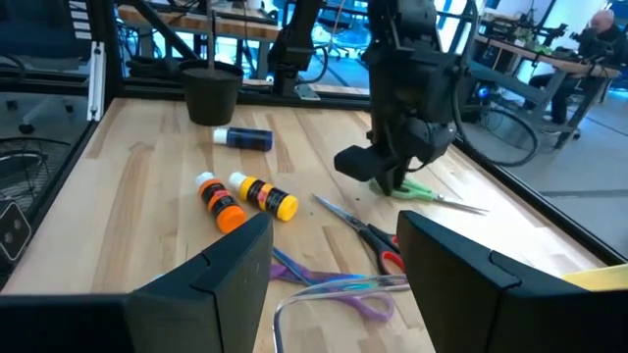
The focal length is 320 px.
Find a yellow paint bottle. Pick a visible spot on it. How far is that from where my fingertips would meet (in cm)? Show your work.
Where the fingertips would meet: at (344, 229), depth ≈ 10.9 cm
Yellow paint bottle: at (273, 200), depth ≈ 41.0 cm
Ahead = object depth - fingertip depth = 41.0 - 10.9 = 30.1 cm
Right of the fingertips ≈ -6.2 cm
Down from the fingertips ≈ 1.4 cm
Total distance = √(ahead² + right² + down²) = √(30.1² + (-6.2)² + 1.4²) = 30.8 cm
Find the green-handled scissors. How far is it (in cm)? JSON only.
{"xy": [413, 191], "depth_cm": 52.4}
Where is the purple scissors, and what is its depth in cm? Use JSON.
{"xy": [288, 271], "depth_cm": 35.0}
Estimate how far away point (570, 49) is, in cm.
306.9
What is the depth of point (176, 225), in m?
0.381
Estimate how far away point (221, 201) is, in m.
0.383
